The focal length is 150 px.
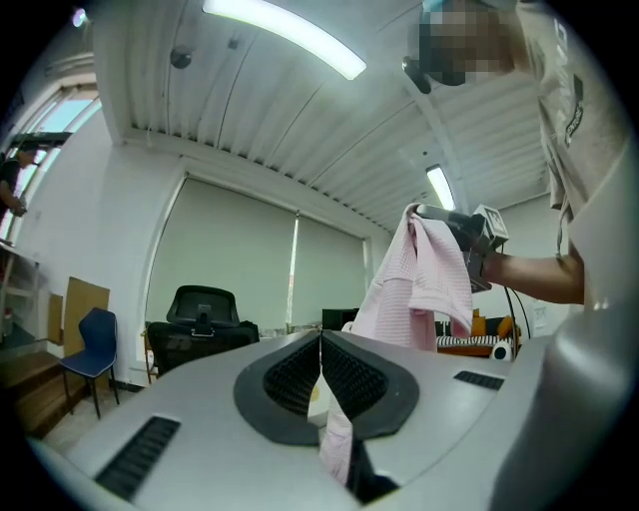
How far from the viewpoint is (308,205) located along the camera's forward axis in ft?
7.846

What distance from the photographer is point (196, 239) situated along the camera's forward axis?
1507 millimetres

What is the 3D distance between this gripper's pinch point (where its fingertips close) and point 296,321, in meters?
2.209

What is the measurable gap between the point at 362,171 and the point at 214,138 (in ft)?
6.783

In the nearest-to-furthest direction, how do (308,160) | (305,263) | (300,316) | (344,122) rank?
(344,122), (308,160), (300,316), (305,263)

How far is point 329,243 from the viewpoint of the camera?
9.159ft

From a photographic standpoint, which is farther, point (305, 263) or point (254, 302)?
point (305, 263)

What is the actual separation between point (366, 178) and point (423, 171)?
878 mm

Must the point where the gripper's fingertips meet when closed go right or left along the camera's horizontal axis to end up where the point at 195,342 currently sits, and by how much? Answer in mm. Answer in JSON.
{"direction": "left", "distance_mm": 516}

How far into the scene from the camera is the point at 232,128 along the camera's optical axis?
1298mm

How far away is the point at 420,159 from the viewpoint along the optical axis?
1.612 metres

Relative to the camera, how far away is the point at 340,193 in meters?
2.488

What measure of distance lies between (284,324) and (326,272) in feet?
3.646

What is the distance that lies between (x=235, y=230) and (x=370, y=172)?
2075 mm

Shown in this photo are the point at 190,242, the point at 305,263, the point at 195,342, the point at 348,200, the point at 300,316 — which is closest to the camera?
the point at 195,342

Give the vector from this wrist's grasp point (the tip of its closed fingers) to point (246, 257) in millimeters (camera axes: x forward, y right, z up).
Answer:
(1742, -964, 34)

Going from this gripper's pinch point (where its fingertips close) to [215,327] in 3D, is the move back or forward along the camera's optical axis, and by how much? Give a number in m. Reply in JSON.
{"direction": "forward", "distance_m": 0.463}

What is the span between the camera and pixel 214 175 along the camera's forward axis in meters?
1.624

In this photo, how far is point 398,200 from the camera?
252.2 cm

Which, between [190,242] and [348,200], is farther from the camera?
[348,200]

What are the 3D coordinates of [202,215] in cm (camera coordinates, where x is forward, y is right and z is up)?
(159.0, -148.0, 52.5)

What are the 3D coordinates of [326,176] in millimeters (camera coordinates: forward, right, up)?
(2123, 114, 1220)

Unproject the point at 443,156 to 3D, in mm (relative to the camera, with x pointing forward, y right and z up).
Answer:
(1459, 1672, 1354)

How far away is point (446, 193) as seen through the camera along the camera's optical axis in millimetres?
1676

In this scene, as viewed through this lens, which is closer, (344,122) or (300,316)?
(344,122)

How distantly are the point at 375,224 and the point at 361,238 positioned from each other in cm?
50.9

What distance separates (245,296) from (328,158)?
2.111m
